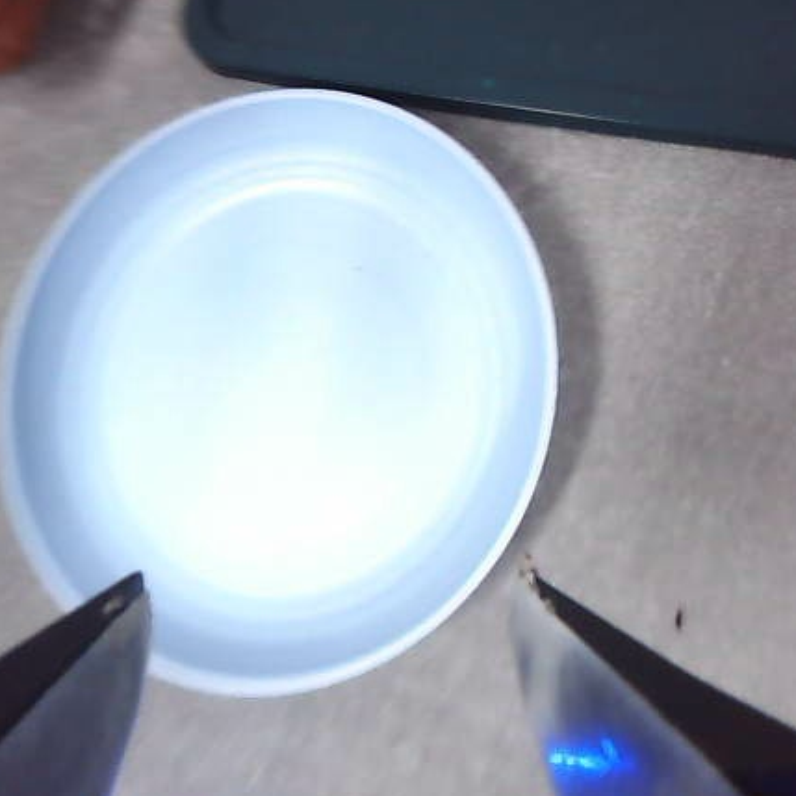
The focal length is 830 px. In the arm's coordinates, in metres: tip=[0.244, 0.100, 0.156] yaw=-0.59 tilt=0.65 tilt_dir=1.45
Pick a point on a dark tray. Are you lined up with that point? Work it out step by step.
Dark tray: pixel (782, 73)
Spot straight below the gripper: (458, 600)
Gap right in the picture ≈ 0.100 m
Gap up in the picture ≈ 0.161 m
Picture right, in the arm's axes = (cos(yaw), sin(yaw)) = (cos(-0.59), sin(-0.59)) = (0.831, -0.556)
Picture up, in the arm's axes = (-sin(yaw), cos(yaw)) = (0.556, 0.831)
Move = gap right × picture right + gap up × picture up = 0.100 × (0.831, -0.556) + 0.161 × (0.556, 0.831) = (0.173, 0.078) m
Target = tip + move = (0.244, 0.100) + (0.173, 0.078) = (0.417, 0.178) m
Length of the move = √(0.173² + 0.078²) = 0.190 m
Lined up (within 0.02 m)? 0.190 ≥ 0.02, so no
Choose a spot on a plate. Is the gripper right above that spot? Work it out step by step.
Plate: pixel (277, 390)
Spot straight below the gripper: (458, 600)
Gap right in the picture ≈ -0.068 m
Gap up in the picture ≈ 0.073 m
Picture right, in the arm's axes = (cos(yaw), sin(yaw)) = (cos(-0.59), sin(-0.59)) = (0.831, -0.556)
Picture up, in the arm's axes = (-sin(yaw), cos(yaw)) = (0.556, 0.831)
Move = gap right × picture right + gap up × picture up = -0.068 × (0.831, -0.556) + 0.073 × (0.556, 0.831) = (-0.016, 0.098) m
Target = tip + move = (0.244, 0.100) + (-0.016, 0.098) = (0.228, 0.198) m
Length of the move = √((-0.016)² + 0.098²) = 0.099 m
Lined up (within 0.02 m)? 0.099 ≥ 0.02, so no
